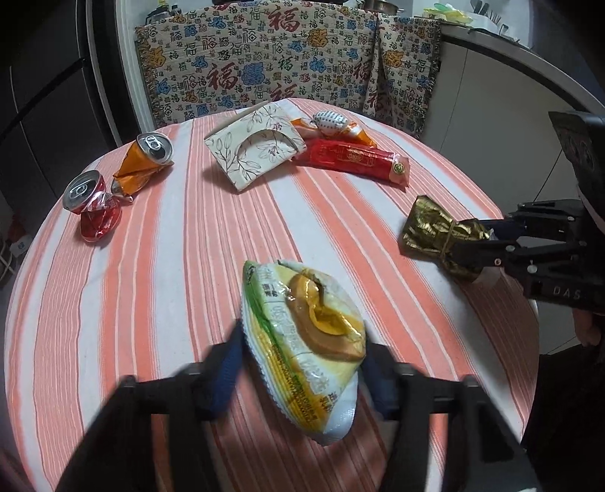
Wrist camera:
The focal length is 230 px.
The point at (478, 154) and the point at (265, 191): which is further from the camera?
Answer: the point at (478, 154)
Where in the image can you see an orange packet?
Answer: (359, 134)
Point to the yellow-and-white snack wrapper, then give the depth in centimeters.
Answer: (306, 341), 9.2 centimeters
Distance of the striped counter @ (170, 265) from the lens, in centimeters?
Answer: 16.2 centimeters
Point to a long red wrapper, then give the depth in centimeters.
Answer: (356, 161), 22.2 centimeters
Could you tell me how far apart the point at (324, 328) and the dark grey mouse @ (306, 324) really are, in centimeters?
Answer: not in this picture
